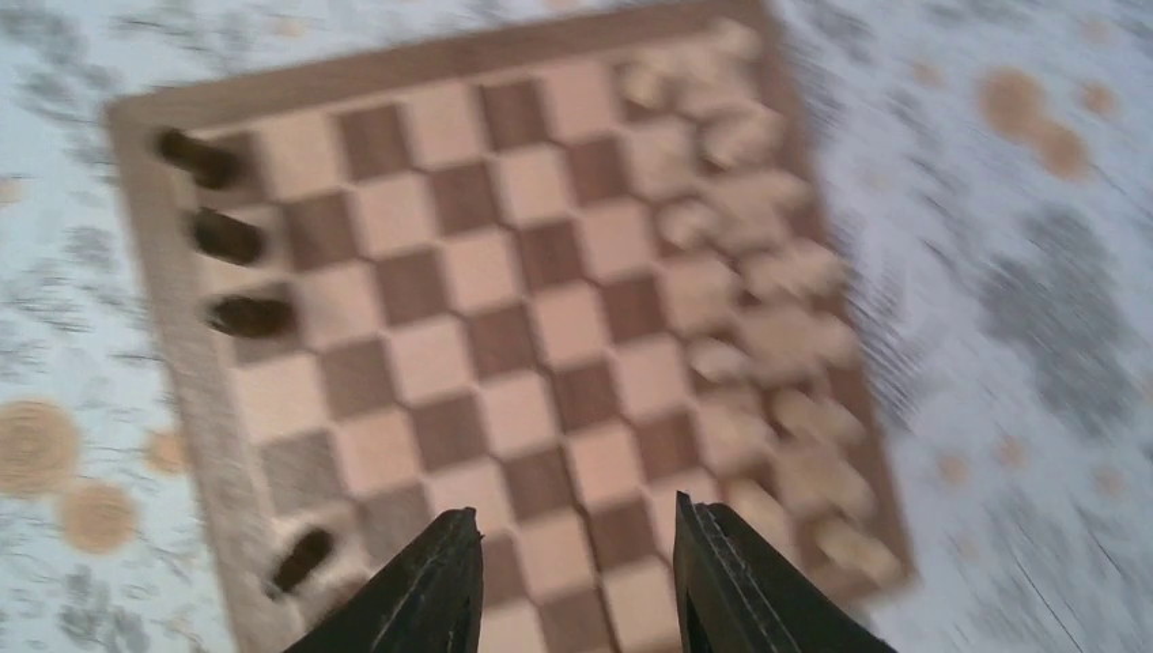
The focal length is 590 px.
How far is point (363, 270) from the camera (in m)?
0.237
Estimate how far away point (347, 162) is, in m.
0.237
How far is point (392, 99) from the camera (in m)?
0.240
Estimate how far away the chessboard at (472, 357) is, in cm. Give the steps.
Actual size ≈ 28.8 cm
Edges: (184, 424), (845, 272)
Size in pixels = √((845 - 184)² + (424 - 272)²) = 678 px
Distance from the camera = focal length × actual size / size in pixels = 590 × 28.8 / 678 = 25.1 cm
